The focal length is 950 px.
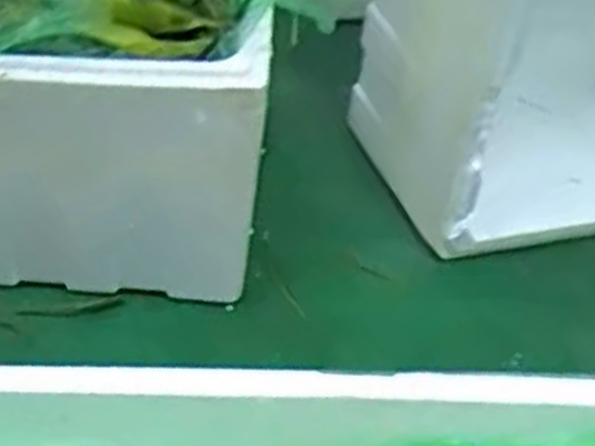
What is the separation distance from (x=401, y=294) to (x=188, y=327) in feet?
0.908

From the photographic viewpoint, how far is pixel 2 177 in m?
0.980

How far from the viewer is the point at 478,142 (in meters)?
1.119

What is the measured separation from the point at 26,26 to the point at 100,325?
1.158 ft

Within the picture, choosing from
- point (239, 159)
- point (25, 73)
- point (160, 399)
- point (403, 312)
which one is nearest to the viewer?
point (160, 399)

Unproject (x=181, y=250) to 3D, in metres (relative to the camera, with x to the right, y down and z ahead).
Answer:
(-0.132, 0.031, 1.085)

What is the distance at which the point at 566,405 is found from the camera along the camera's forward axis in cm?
66.0

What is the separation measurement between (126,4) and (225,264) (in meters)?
0.305

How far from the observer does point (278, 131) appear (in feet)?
4.223

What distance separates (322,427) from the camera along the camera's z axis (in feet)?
2.141

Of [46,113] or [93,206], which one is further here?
[93,206]

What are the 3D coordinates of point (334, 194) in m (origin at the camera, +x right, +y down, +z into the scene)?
(0.047, -0.037, 1.275)

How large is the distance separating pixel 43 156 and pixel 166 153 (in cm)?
12.6

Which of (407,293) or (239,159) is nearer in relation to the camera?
(239,159)

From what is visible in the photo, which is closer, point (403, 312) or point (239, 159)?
point (239, 159)

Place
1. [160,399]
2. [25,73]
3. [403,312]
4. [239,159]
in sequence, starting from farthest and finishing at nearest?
[403,312] → [239,159] → [25,73] → [160,399]

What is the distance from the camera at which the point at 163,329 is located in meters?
1.087

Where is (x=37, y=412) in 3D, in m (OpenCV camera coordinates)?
(-0.171, 0.125, 0.609)

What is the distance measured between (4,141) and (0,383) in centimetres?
40.4

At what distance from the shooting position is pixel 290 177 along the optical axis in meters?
1.267

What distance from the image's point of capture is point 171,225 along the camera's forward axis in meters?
1.060

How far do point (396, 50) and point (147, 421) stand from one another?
77.3 cm

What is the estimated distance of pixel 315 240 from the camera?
4.018ft
